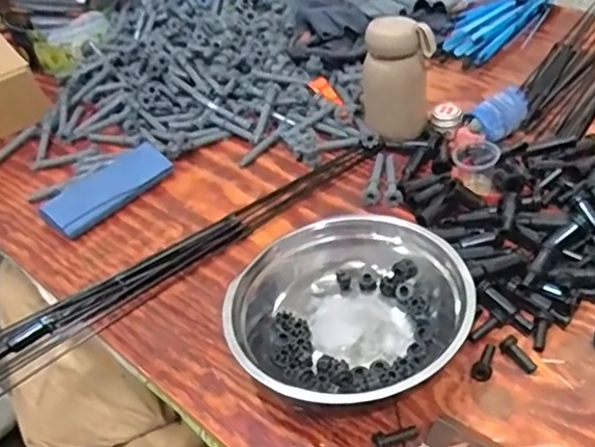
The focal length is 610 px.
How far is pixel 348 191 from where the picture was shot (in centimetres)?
76.7

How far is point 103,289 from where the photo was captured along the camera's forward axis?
0.68 meters

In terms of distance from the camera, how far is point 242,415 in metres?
0.54

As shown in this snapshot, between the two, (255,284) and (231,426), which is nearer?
(231,426)

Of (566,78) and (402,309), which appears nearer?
(402,309)

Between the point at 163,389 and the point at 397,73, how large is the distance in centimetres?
47.2

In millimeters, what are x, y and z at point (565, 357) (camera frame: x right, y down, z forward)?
(247, 122, 530)

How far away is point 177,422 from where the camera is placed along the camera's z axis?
0.94 meters

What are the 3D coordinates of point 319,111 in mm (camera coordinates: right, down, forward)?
(33, -152, 877)

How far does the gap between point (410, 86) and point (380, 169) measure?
0.11 meters

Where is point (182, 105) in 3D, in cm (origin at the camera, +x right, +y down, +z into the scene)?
(-16.4, -16.6, 93.4)

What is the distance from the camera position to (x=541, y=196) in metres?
0.69

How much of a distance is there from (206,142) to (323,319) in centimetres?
36.9

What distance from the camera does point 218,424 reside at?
0.53 metres

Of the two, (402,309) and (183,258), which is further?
(183,258)

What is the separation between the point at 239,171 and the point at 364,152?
0.17 meters

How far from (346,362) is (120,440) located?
0.59 meters

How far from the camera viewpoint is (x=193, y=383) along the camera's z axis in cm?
57.1

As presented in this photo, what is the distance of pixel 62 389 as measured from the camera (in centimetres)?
100.0

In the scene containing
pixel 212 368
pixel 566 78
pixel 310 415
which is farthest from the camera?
pixel 566 78

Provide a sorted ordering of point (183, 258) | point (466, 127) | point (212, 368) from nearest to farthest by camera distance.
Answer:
point (212, 368) < point (183, 258) < point (466, 127)

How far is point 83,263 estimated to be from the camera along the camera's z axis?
2.409 feet

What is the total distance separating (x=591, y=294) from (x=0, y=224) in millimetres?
706
